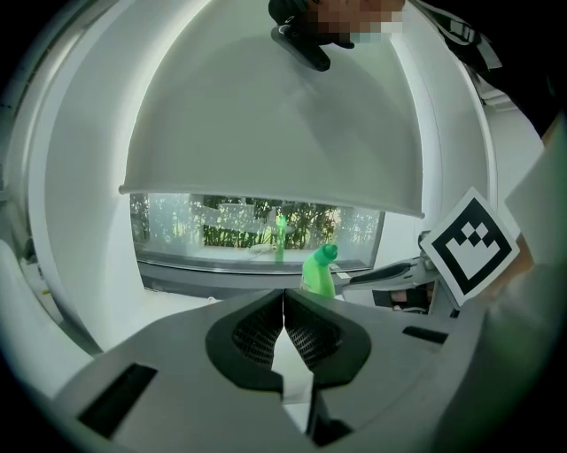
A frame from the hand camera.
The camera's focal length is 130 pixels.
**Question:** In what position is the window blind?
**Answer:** Partly lowered

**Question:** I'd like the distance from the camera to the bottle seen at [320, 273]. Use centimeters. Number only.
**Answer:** 21.7

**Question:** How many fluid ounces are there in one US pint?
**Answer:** There are 16 US fluid ounces in one US pint.

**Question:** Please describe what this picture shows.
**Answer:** A wide-angle view past a dark-tipped gripper shows a green bottle near a window with a partly drawn pale blind, with greenery outside and a black-and-white square marker to the right.

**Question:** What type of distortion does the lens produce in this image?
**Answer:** Fisheye distortion with dark corners

